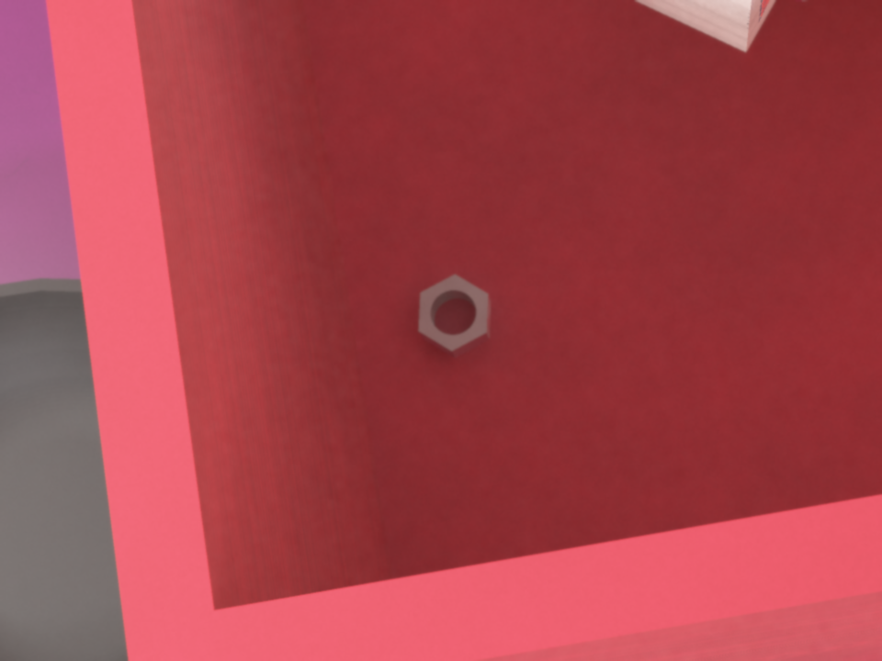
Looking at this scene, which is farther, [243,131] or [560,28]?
[560,28]

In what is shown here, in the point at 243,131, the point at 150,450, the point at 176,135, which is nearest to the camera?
the point at 150,450

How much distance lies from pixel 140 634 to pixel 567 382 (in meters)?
0.23

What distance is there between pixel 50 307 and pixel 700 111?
0.16 m

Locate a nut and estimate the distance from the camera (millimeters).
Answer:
[447,293], 491 millimeters

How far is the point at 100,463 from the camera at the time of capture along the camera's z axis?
0.50 metres

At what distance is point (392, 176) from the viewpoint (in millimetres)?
505

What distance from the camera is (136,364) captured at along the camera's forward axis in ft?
0.90

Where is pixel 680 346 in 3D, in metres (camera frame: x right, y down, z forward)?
(0.056, 0.004, 0.489)

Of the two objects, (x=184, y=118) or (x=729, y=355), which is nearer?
(x=184, y=118)

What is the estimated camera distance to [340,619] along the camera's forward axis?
0.27 m

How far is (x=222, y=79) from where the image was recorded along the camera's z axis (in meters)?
0.36

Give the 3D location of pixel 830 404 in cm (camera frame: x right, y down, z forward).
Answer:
(9.0, 1.7, 48.2)

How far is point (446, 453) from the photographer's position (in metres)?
0.49

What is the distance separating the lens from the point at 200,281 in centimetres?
30.1

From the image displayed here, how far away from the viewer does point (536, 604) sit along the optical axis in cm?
26.3

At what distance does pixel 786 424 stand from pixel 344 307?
107 millimetres

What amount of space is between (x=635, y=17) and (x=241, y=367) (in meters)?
0.22
